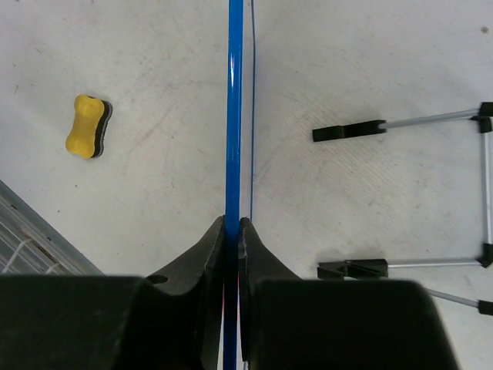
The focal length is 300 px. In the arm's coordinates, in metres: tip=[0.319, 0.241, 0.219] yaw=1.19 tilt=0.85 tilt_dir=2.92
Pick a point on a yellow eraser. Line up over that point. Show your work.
Yellow eraser: pixel (93, 111)
Going straight down, the gripper lands at: (272, 195)
Gap right in the picture ≈ -0.209 m
Gap up in the picture ≈ 0.096 m
Picture right, in the arm's axes = (cos(yaw), sin(yaw)) = (cos(1.19), sin(1.19)) = (0.372, 0.928)
Picture up, in the arm's axes = (-sin(yaw), cos(yaw)) = (-0.928, 0.372)
Move = gap right × picture right + gap up × picture up = -0.209 × (0.372, 0.928) + 0.096 × (-0.928, 0.372) = (-0.167, -0.158) m
Target = tip + move = (0.319, 0.241) + (-0.167, -0.158) = (0.152, 0.083) m
Distance to move = √((-0.167)² + (-0.158)²) = 0.230 m
Lined up before moving (within 0.02 m)? 0.230 ≥ 0.02, so no
